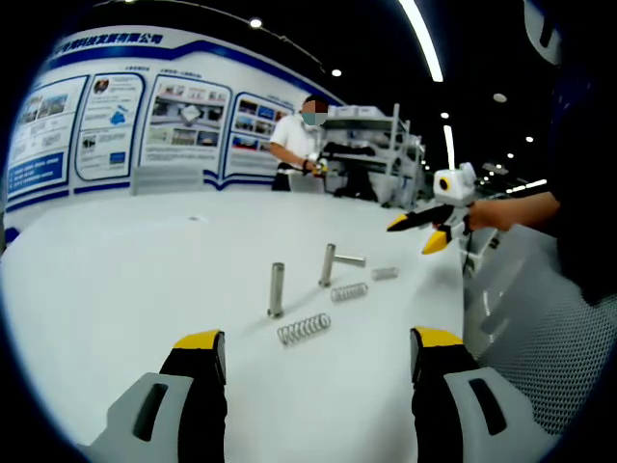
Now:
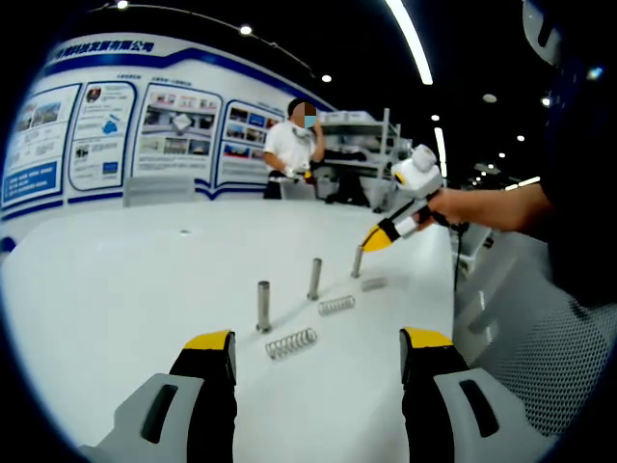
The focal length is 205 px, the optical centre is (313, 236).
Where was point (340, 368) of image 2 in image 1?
[354, 356]
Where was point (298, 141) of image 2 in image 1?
[306, 135]
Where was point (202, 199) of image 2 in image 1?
[210, 189]
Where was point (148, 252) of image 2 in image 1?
[156, 237]
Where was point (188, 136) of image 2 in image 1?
[196, 127]
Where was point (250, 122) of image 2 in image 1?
[259, 115]
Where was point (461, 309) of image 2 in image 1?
[469, 303]
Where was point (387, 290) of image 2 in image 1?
[399, 281]
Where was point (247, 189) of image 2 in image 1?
[255, 181]
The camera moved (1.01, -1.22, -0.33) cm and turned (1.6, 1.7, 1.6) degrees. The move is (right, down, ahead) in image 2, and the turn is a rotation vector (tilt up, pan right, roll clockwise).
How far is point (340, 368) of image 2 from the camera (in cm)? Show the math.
In image 1: (354, 356)
Lens distortion: too large to triangulate
Depth by eye ≈ 16.0 cm
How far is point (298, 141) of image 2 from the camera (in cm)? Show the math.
In image 1: (306, 135)
Lens distortion: too large to triangulate
Depth by eye ≈ 158.6 cm
